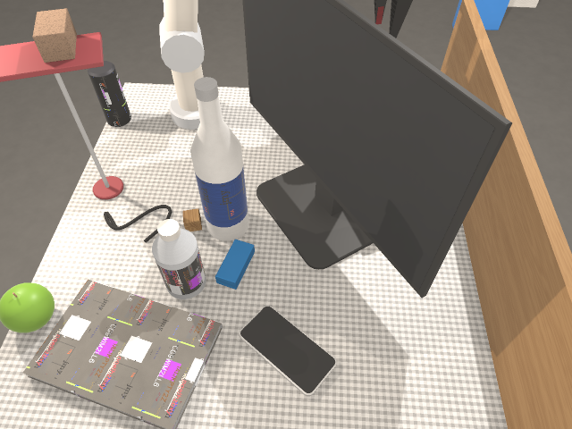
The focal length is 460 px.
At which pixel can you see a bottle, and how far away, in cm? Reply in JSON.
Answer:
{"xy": [218, 167], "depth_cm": 66.4}

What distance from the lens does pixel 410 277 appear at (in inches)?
25.74

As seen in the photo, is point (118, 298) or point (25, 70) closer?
point (25, 70)

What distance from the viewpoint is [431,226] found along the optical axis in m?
0.560

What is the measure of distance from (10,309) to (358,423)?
51.5cm

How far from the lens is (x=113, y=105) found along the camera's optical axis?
94.5 centimetres

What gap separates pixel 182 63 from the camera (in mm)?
868

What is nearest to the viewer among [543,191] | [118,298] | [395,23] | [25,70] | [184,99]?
[543,191]

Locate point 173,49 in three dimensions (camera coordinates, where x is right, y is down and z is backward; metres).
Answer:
(-0.207, -0.304, -0.843)

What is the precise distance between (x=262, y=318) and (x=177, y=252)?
169mm

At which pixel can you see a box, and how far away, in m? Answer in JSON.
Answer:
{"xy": [54, 35], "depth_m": 0.615}

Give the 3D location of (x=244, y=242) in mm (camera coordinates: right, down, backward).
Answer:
(-71, 48, -776)

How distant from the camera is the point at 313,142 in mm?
748

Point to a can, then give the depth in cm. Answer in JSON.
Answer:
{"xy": [110, 94], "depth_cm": 92.5}

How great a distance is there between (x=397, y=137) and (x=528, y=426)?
1.281ft

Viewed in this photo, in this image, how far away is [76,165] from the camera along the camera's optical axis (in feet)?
6.363

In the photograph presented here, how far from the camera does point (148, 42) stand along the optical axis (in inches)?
99.61

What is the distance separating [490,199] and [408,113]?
0.289 m

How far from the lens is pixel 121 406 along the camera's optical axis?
2.025ft

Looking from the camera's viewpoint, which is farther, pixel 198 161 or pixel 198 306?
pixel 198 306
